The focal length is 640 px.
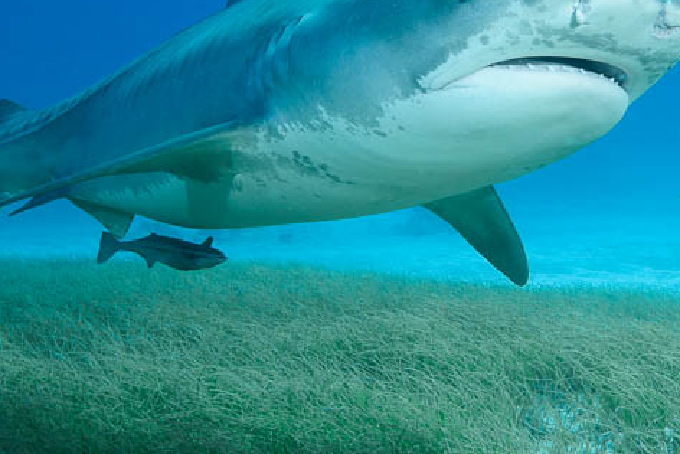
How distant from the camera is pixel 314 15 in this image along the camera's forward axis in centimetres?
293

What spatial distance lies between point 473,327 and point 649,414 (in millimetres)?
2382

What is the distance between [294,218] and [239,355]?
5.34ft

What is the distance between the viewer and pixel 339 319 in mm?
6369

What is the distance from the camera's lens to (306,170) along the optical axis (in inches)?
128

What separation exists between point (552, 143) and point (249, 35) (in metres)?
1.80

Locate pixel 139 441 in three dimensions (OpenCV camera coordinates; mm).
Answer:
(-897, 944, 3154)

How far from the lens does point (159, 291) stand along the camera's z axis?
28.8 feet

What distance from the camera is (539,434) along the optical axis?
355 centimetres

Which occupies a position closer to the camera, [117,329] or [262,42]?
[262,42]

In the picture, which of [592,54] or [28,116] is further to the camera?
[28,116]

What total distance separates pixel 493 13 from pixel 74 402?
3.08m

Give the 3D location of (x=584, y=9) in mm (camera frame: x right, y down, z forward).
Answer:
(813, -725, 1986)

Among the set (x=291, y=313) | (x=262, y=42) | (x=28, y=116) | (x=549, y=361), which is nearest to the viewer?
(x=262, y=42)

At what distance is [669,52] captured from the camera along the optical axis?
2.24m

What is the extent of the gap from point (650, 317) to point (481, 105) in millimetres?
5885

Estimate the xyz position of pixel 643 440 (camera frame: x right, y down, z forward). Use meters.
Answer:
(1.58, 1.08, 3.37)

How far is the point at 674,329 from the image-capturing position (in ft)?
20.0

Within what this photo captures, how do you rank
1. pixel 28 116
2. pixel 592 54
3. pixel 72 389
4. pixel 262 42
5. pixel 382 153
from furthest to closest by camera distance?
pixel 28 116
pixel 72 389
pixel 262 42
pixel 382 153
pixel 592 54

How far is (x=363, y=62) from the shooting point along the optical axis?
2.60 meters

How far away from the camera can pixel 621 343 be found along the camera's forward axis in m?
5.07

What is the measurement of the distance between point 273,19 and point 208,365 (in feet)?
8.04

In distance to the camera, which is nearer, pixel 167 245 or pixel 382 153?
pixel 382 153
